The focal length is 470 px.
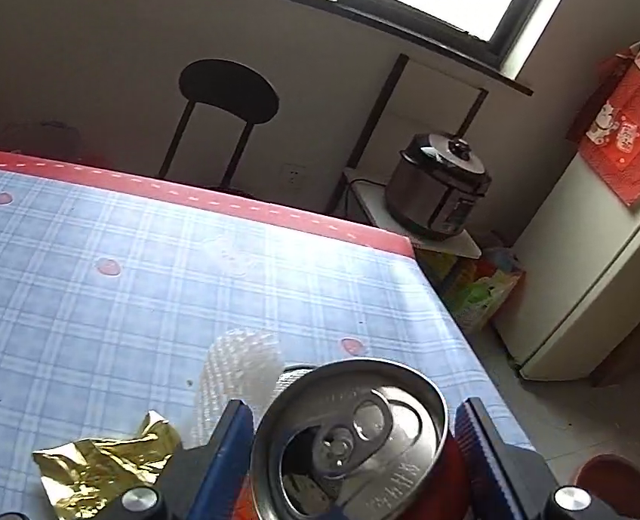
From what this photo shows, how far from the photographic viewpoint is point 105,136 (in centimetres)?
127.5

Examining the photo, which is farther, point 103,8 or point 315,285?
point 103,8

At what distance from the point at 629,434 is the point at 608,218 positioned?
1068 millimetres

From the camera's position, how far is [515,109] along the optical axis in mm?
1550

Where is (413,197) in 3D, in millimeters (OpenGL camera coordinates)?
(265, 182, -1308)

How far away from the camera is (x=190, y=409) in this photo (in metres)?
0.358

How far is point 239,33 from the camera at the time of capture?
1.180 meters

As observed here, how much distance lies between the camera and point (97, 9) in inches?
39.74

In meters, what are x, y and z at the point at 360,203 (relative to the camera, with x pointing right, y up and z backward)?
(0.123, 0.175, -1.423)

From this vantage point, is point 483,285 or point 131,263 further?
point 483,285

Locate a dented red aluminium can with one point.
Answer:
[362, 475]

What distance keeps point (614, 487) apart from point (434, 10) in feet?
4.942

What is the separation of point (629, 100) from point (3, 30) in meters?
2.003

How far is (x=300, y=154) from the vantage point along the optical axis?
1.512m

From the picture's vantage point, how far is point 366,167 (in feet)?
5.233

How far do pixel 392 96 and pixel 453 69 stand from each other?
23.2 cm

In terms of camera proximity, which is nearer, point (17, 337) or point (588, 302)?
point (17, 337)

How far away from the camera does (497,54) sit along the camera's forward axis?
5.051ft
